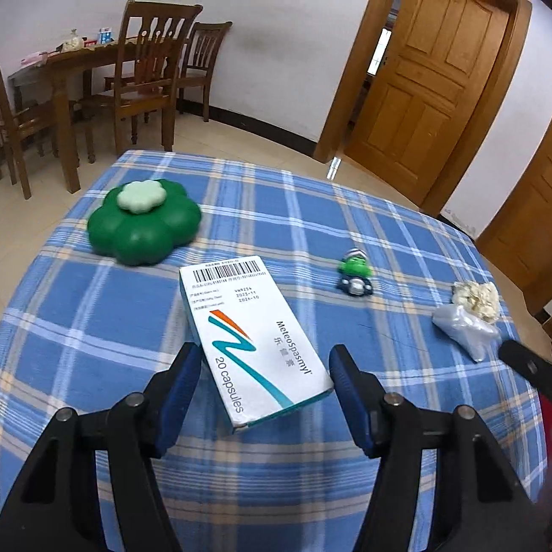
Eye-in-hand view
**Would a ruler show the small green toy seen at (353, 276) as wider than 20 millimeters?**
Yes

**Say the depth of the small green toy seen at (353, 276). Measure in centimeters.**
~20.6 centimeters

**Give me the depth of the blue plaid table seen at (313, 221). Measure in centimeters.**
~25.8 centimeters

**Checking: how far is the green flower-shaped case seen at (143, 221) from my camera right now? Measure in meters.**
~0.170 meters

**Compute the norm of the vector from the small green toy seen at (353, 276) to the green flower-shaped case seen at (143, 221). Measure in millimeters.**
~168 millimeters

